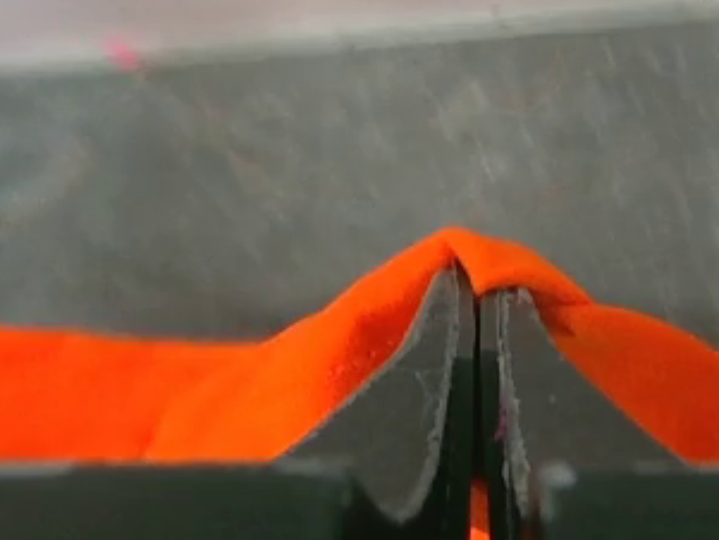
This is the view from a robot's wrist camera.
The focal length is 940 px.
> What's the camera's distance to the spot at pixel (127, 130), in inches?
The camera is separated from the spot at pixel (127, 130) by 25.6 inches.
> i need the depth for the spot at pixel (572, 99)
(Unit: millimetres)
Seen from the camera, the spot at pixel (572, 99) lies at a depth of 527 millimetres.
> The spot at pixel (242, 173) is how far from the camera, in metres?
The z-distance from the camera to the spot at pixel (242, 173) is 0.604 metres.
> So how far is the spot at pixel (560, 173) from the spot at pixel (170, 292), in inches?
The estimated distance from the spot at pixel (170, 292) to the spot at pixel (560, 173) is 9.9 inches.
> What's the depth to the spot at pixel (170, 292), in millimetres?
The range from the camera to the spot at pixel (170, 292) is 600 millimetres.
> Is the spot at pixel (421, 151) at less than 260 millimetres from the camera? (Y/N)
N.
